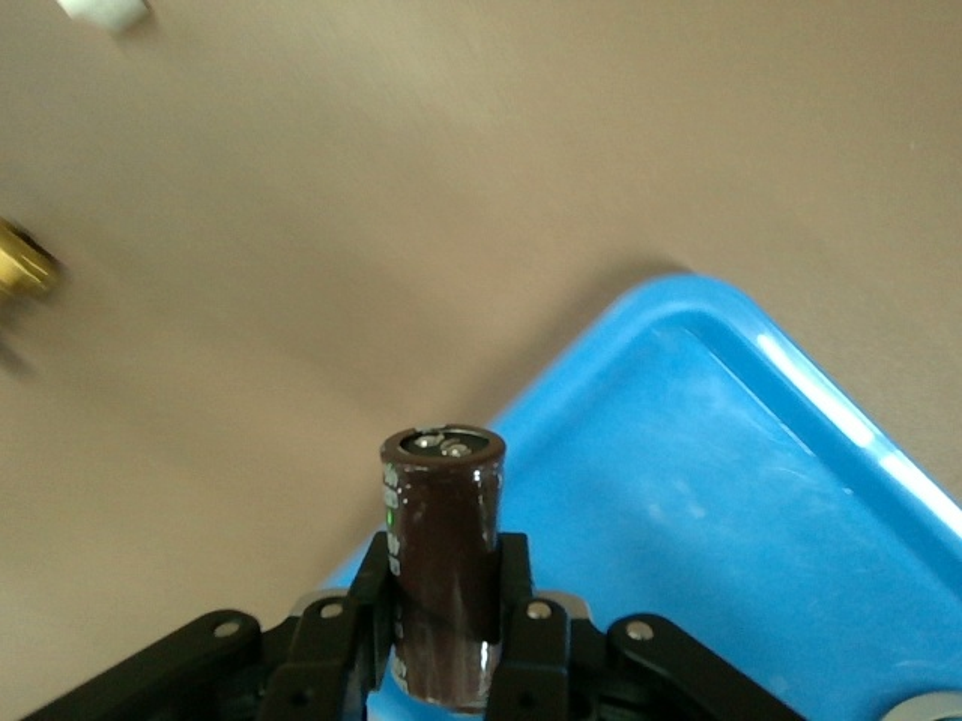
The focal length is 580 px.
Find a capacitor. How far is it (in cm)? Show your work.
Position in the image: (442, 565)
Edges: (390, 568), (499, 568)
Apparent size = 499 − 390 = 109 px
Physical size ≈ 2.5 cm
Depth = focal length × physical size ÷ apparent size = 580 × 2.5 ÷ 109 = 13.3 cm
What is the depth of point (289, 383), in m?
0.30
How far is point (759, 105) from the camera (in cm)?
24.6
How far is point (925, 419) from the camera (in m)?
0.26
